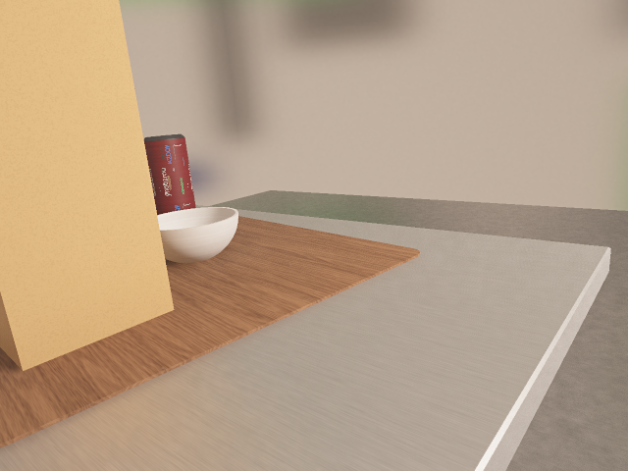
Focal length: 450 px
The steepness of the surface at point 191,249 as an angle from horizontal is 58 degrees.
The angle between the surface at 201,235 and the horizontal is 77 degrees.
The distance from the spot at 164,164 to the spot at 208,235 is 15.8 centimeters.
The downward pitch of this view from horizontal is 15 degrees.
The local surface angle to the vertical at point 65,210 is 0 degrees.
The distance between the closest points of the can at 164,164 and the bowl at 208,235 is 3.5 centimeters.
